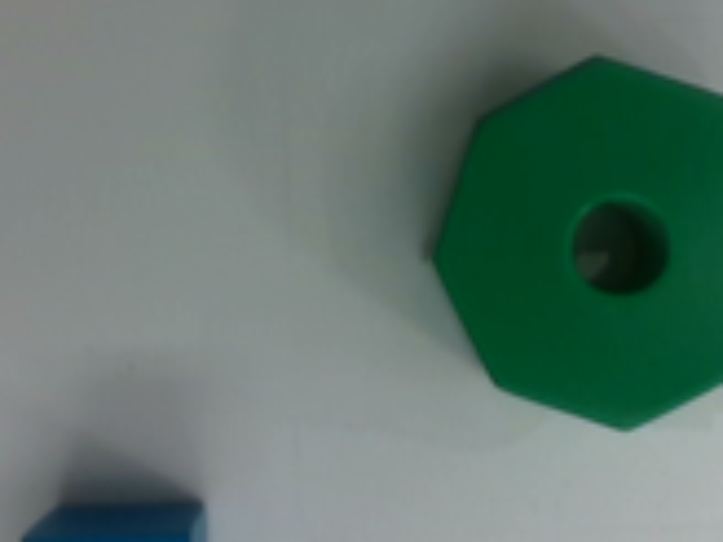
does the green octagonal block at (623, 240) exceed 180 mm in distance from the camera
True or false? True.
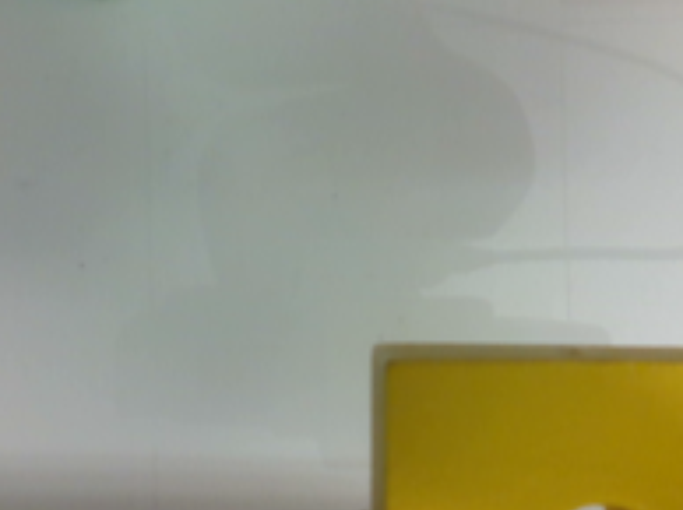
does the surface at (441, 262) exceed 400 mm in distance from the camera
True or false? False.
